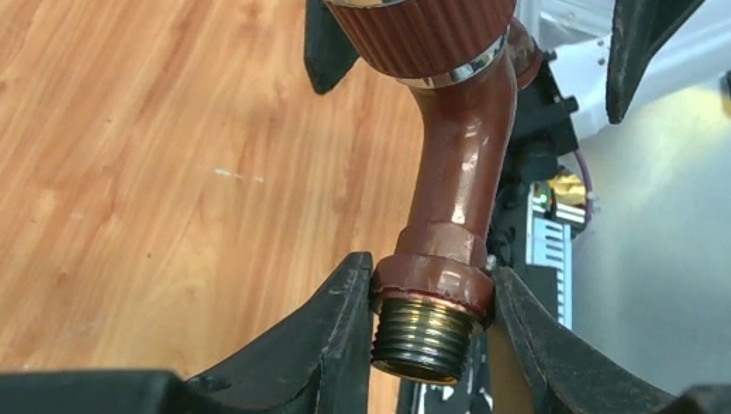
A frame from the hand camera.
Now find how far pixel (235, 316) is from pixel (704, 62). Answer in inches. Around 15.7in.
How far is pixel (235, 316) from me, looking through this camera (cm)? Around 48.1cm.
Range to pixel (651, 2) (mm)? Around 133mm.
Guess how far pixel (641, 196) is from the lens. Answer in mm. Around 614mm.
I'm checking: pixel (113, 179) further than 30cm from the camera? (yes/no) Yes.
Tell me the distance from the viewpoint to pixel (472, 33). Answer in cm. Around 11.3cm.
